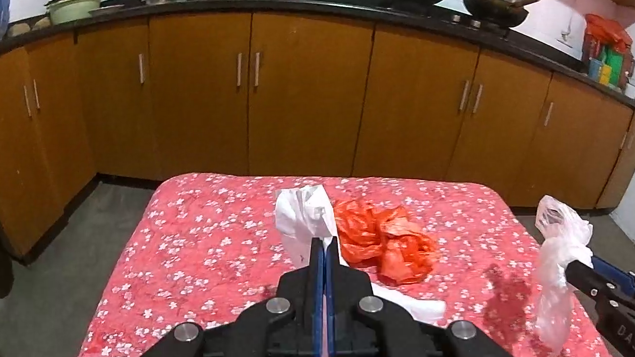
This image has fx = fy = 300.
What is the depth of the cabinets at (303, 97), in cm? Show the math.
Actual size ≈ 37.7 cm
Edges: (248, 91), (363, 105)
Apparent size = sqrt((363 - 248)^2 + (105 - 91)^2) = 116 px
Depth = focal length * actual size / apparent size = 300 * 37.7 / 116 = 97.5 cm
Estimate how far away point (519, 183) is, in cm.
112.7
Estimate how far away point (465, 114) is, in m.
0.961
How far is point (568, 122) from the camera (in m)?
0.965
